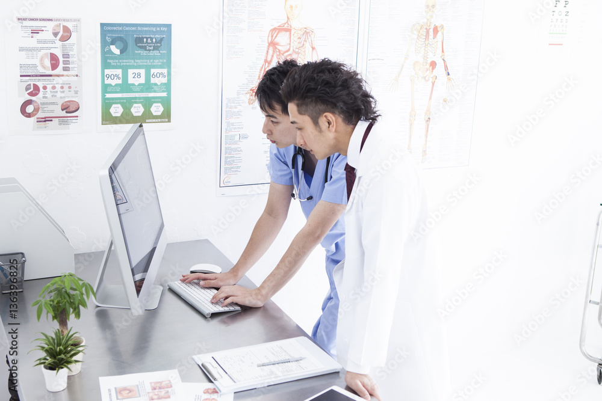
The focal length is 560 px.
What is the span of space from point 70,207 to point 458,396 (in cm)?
217

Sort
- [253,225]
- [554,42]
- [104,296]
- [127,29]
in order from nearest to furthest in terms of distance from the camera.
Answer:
1. [104,296]
2. [127,29]
3. [253,225]
4. [554,42]

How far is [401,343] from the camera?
160cm

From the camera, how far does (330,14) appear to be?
2.44 metres

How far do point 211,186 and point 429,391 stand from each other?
1228 millimetres

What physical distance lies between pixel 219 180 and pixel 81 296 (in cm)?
109

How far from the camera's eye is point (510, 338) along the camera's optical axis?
11.0 feet

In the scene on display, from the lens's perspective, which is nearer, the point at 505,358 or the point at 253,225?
the point at 253,225

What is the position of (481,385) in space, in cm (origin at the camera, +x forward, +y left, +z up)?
(303, -98, -100)

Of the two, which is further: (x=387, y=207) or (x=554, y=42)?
(x=554, y=42)

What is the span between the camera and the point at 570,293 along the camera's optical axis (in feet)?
11.2

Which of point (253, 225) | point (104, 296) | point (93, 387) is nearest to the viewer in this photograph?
point (93, 387)

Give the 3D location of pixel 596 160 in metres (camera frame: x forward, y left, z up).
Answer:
(3.26, -1.72, 0.23)

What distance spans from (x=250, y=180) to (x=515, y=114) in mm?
1549

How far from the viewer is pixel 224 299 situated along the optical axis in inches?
69.2

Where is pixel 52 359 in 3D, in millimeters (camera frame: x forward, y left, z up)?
(1250, 556, -356)

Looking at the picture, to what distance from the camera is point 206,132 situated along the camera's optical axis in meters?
2.30

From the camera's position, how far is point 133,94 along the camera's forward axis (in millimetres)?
2115

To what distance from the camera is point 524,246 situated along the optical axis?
326cm

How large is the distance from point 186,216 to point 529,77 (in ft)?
6.42

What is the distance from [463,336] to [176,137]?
2040mm

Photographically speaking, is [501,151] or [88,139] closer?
[88,139]

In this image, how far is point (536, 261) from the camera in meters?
3.31
